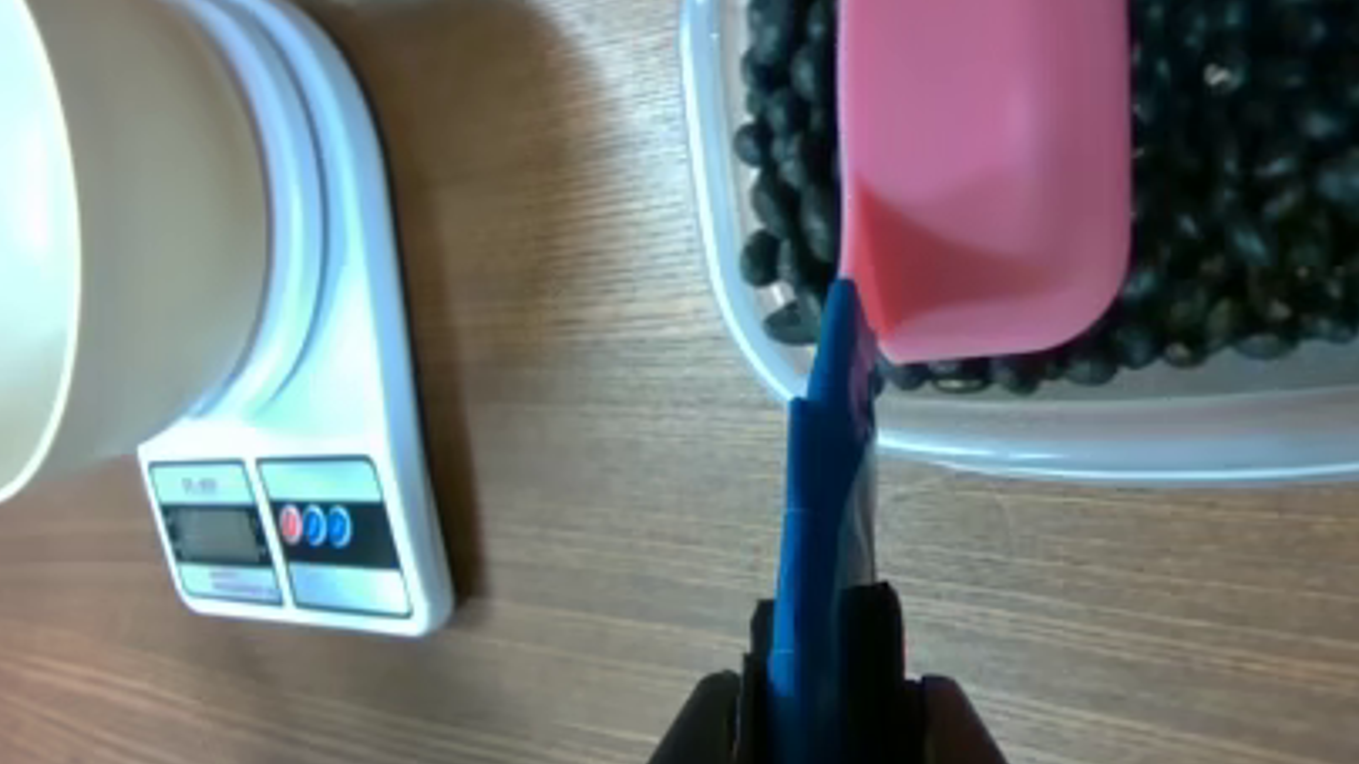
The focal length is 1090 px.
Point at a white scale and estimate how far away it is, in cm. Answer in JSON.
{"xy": [290, 469], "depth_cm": 36.4}
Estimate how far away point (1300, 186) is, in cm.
17.6
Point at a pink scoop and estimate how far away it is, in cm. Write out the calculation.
Position in the image: (987, 35)
Endpoints: (839, 111), (1128, 111)
Size in the image = 1128 - 839 = 289 px
Actual size ≈ 3.8 cm
Distance from the camera = focal length × actual size / size in the image = 1090 × 3.8 / 289 = 14.3 cm
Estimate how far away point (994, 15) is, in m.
0.14
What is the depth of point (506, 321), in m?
0.33
